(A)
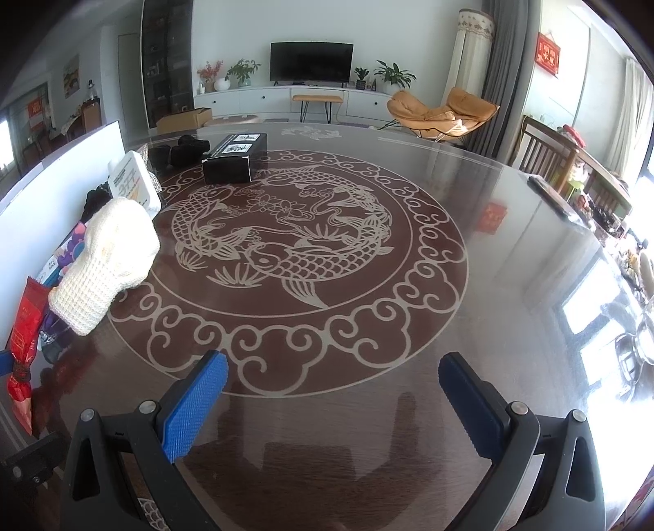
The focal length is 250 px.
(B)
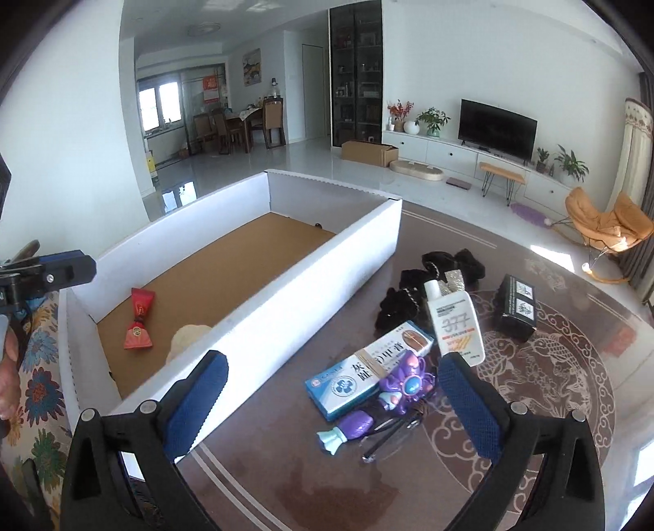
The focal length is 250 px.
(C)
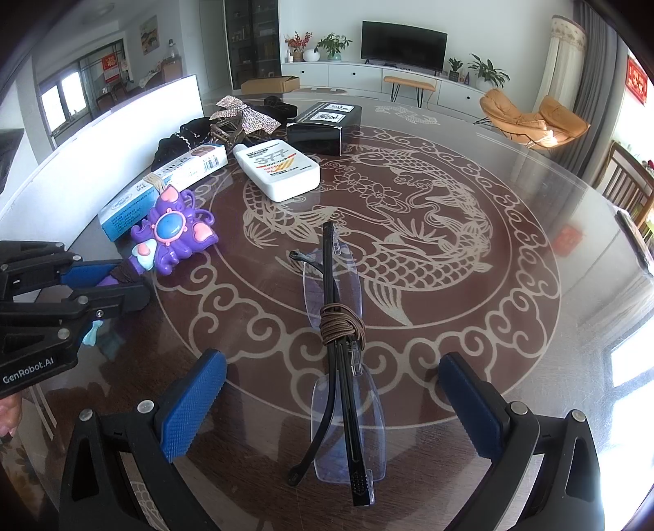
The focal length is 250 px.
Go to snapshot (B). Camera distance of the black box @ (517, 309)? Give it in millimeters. 262 millimeters from the camera.
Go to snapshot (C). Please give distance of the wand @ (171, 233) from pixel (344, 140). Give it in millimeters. Somewhere around 190 millimeters.
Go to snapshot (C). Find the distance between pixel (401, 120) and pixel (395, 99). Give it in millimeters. Roughly 2412 millimeters in a straight line.
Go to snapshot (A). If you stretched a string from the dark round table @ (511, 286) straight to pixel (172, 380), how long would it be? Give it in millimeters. Best guess: 272 millimeters.
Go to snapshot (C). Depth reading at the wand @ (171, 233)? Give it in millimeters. Its depth is about 130 millimeters.
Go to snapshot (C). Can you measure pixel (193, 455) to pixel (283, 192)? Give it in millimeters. About 181 millimeters apart.
